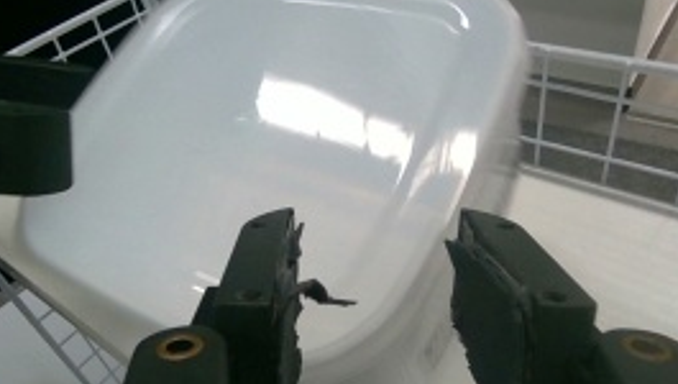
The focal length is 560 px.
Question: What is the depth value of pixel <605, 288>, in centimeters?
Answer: about 18 cm

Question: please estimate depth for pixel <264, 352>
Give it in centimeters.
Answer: about 7 cm

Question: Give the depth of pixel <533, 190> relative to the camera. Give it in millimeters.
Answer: about 217 mm

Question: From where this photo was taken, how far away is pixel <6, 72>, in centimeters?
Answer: about 18 cm

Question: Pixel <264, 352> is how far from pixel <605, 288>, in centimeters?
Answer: about 14 cm

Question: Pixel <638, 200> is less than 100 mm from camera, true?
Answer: no

